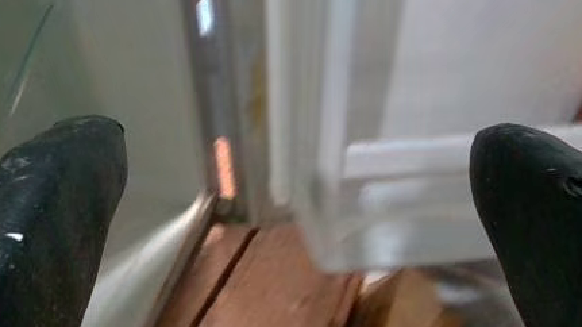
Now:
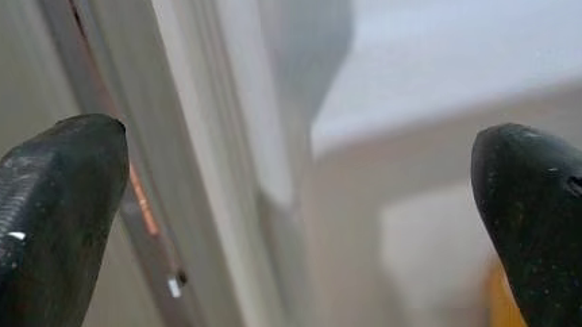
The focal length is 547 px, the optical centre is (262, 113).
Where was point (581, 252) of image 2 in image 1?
on the gripper
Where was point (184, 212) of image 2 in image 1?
out of view
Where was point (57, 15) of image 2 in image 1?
out of view
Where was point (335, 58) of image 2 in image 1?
out of view
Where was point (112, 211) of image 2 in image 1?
on the gripper
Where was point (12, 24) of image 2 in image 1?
out of view
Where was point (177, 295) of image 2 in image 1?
out of view
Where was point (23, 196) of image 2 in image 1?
on the gripper
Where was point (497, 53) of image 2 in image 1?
out of view
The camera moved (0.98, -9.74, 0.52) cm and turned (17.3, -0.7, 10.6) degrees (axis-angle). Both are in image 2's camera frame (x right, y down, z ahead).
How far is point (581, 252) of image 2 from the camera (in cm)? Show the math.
Same point in image 1: it moves with the camera, so can't triangulate
Depth ≈ 6.9 cm
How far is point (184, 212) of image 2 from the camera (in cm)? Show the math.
Same point in image 1: out of view, so can't triangulate
Depth ≈ 27.7 cm
